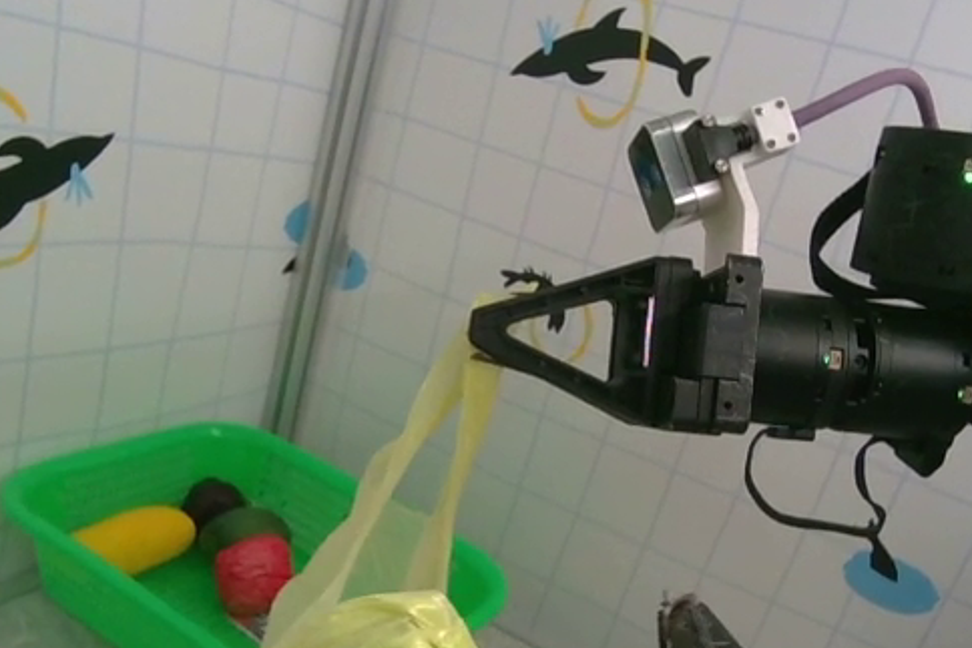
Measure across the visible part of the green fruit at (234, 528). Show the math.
True size ~ 7.5 cm
Endpoints: (200, 534), (283, 521)
Size in the image = sqrt((283 - 200)**2 + (534 - 521)**2) = 84 px
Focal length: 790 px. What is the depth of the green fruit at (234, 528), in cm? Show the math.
Distance = focal length * true size / size in the image = 790 * 7.5 / 84 = 70.5 cm
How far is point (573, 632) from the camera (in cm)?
85.0
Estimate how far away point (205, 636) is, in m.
0.524
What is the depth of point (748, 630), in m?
0.778
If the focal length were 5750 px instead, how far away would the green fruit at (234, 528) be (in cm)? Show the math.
Distance = focal length * true size / size in the image = 5750 * 7.5 / 84 = 513.4 cm
